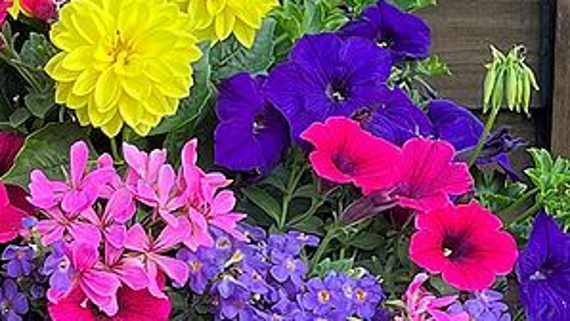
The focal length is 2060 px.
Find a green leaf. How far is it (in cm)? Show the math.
Location: (44, 153)
Edges: (4, 182), (83, 128)
Size in the image = sqrt((83 - 4)^2 + (182 - 128)^2) = 96 px
Actual size: about 5.7 cm
Depth = focal length * actual size / size in the image = 2060 * 5.7 / 96 = 122.3 cm
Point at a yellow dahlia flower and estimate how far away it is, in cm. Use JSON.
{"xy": [123, 58], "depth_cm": 119.4}
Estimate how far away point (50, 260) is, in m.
1.156
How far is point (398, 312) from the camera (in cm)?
120.3
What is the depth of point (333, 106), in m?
1.225
